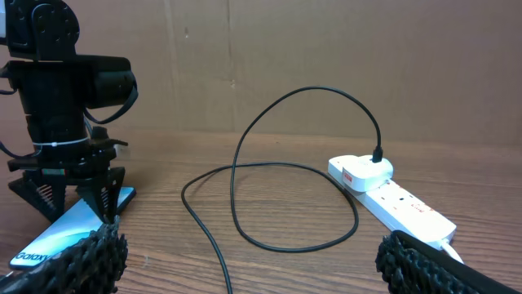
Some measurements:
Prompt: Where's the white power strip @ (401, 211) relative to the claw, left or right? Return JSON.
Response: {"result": "right"}

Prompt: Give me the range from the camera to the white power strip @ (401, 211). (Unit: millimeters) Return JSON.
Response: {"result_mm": 332}

